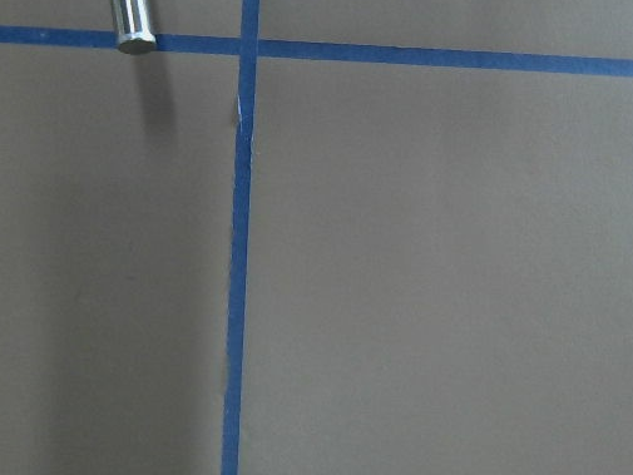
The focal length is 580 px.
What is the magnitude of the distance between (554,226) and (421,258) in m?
0.084

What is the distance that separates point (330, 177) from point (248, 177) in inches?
1.91

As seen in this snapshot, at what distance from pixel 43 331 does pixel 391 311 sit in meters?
0.207

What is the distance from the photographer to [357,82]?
0.342 metres

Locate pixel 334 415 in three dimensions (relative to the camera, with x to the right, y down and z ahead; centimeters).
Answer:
(1.1, 10.7, 35.4)

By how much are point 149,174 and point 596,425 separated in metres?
0.311

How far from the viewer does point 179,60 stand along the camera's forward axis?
340 millimetres

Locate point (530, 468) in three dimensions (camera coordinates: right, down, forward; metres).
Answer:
(0.132, 0.141, 0.358)

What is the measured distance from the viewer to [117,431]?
353 millimetres

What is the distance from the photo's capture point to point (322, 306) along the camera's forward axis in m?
0.350

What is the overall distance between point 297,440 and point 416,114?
0.209m

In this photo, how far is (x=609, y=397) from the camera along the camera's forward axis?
0.357m

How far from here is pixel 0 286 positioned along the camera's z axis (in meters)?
0.347

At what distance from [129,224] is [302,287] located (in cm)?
10.9

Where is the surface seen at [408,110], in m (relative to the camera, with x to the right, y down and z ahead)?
(0.055, -0.076, 0.344)

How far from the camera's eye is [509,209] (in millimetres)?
349

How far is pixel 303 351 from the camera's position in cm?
35.2

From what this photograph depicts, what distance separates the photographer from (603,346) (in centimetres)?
35.5
